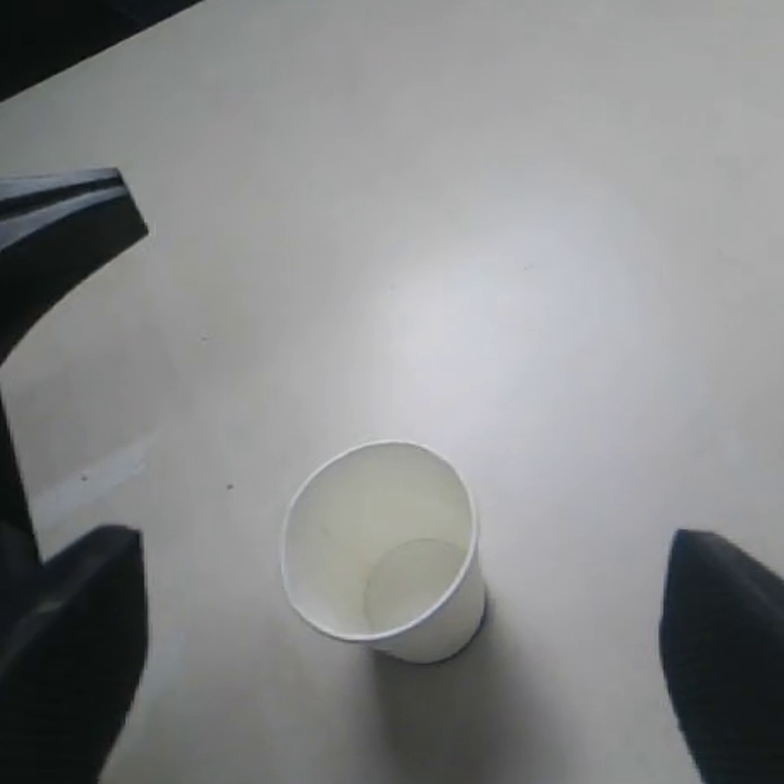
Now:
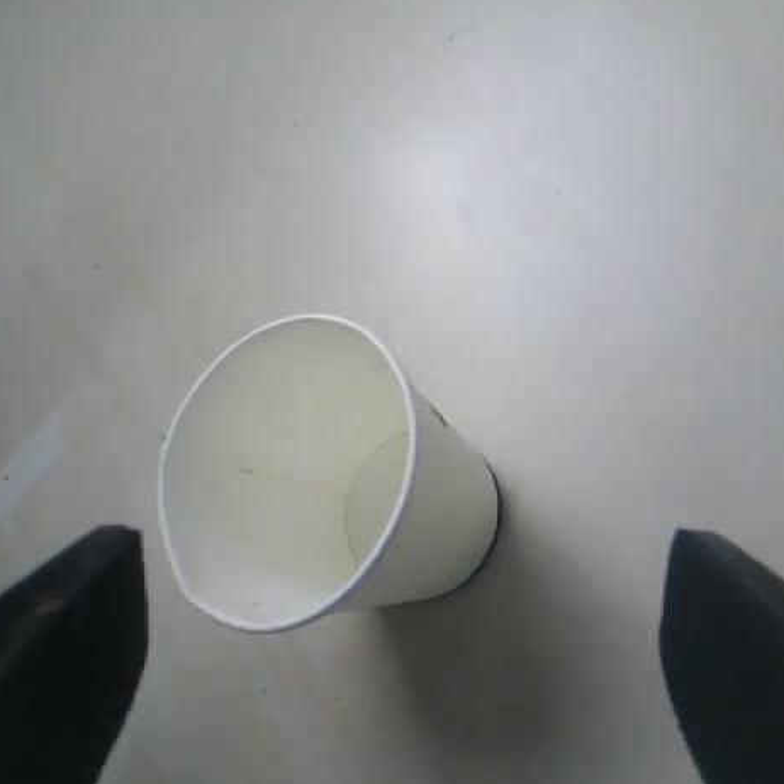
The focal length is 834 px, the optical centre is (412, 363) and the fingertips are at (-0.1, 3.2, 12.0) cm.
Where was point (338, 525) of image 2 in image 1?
[361, 588]
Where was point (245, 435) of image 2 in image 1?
[336, 507]
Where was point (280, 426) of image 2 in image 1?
[357, 509]
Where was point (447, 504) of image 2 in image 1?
[469, 596]
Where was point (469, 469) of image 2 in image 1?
[478, 581]
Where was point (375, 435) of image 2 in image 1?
[408, 534]
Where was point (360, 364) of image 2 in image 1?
[430, 486]
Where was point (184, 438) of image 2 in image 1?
[305, 497]
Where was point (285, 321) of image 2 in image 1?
[396, 441]
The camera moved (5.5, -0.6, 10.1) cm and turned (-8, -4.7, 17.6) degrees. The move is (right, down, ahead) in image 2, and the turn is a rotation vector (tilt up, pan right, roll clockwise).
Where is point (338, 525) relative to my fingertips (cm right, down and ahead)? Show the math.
In image 1: (361, 588)
Lens distortion: small
Without the rotation = (361, 588) rotated by (8, 4.7, -17.6) degrees = (480, 463)
Shift in x = 480 - 338 = 142 px
Pixels from centre = 480 - 412 = 68 px
Depth = (focal length * move right - pixels from centre * move ahead) / shift = (834 * 5.5 - 68 * 10.1) / 142 = (4587 - 686.8) / 142 = 3900.2 / 142 = 27.5 cm
Right of the camera = (x - centre x) * depth / focal length = (338 - 412) * 27.5 / 834 = -2.4 cm
Down from the camera = (y - centre y) * depth / focal length = (525 - 363) * 27.5 / 834 = 5.3 cm
Offset = (right, down, depth) - fingertips = (-2.4, 5.3, 27.5) - (-0.1, 3.2, 12.0) = (-2.3, 2.1, 15.5) cm
Is that point where the fingertips would close? no
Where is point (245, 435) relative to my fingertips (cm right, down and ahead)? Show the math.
In image 1: (336, 507)
Lens distortion: small
Without the rotation = (336, 507) rotated by (8, 4.7, -17.6) degrees = (433, 396)
Shift in x = 433 - 245 = 188 px
Pixels from centre = 433 - 412 = 21 px
Depth = (focal length * move right - pixels from centre * move ahead) / shift = (834 * 5.5 - 21 * 10.1) / 188 = (4587 - 212.1) / 188 = 4374.9 / 188 = 23.3 cm
Right of the camera = (x - centre x) * depth / focal length = (245 - 412) * 23.3 / 834 = -4.7 cm
Down from the camera = (y - centre y) * depth / focal length = (435 - 363) * 23.3 / 834 = 2.0 cm
Offset = (right, down, depth) - fingertips = (-4.7, 2.0, 23.3) - (-0.1, 3.2, 12.0) = (-4.6, -1.2, 11.3) cm
Is that point where the fingertips would close? no
